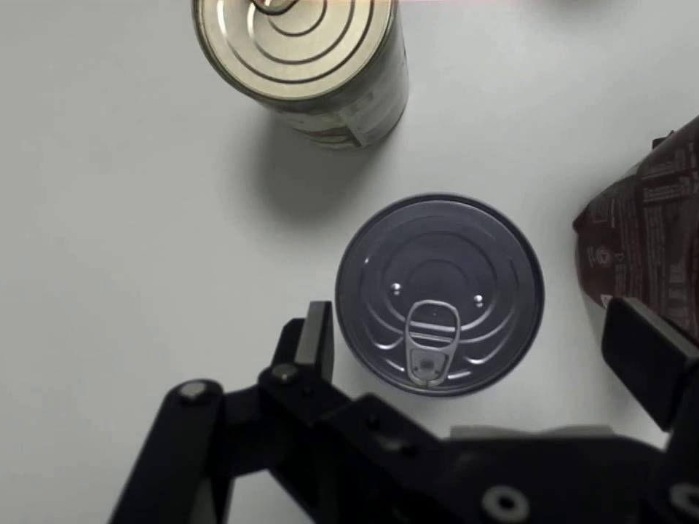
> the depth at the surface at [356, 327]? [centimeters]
18.4 centimeters.
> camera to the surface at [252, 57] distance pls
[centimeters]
18.3 centimeters.
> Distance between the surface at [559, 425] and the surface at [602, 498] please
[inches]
8.7 inches.
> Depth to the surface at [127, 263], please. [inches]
12.2 inches.
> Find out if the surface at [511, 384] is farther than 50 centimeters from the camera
No.
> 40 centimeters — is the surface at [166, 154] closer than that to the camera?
Yes.
